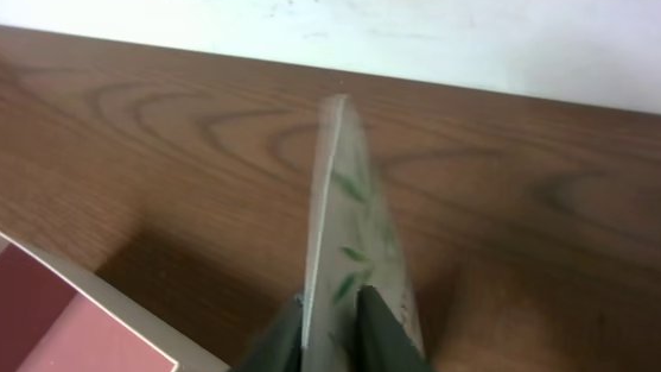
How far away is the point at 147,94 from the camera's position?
0.47 metres

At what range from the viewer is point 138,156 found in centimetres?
41.4

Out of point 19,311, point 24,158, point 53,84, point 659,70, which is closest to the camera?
point 659,70

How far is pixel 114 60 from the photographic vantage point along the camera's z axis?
530mm

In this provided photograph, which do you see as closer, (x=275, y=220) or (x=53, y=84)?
(x=275, y=220)

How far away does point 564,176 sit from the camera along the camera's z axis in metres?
0.29

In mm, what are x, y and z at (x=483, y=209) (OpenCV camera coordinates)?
(116, 18, 291)

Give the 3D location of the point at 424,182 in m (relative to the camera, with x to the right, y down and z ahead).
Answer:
(0.077, -0.003, 0.315)

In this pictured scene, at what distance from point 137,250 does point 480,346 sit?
29.3 cm

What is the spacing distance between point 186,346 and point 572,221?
0.28 metres

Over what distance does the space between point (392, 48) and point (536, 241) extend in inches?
8.12

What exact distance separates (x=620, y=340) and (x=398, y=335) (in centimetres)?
23.5

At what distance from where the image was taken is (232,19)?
1.350ft

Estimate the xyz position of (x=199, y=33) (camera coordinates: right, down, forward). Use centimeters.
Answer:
(-15.7, -18.3, 45.9)

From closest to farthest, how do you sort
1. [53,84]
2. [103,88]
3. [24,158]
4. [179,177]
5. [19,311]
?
1. [19,311]
2. [179,177]
3. [24,158]
4. [103,88]
5. [53,84]

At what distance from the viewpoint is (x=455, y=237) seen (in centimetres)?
28.5

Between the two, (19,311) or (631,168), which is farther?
(19,311)

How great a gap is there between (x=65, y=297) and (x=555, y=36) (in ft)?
1.47

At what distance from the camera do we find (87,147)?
1.450 feet

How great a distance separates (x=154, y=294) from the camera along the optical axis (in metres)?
0.32

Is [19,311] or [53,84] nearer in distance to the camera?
[19,311]

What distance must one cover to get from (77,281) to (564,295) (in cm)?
31.7

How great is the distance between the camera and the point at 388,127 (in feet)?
1.16
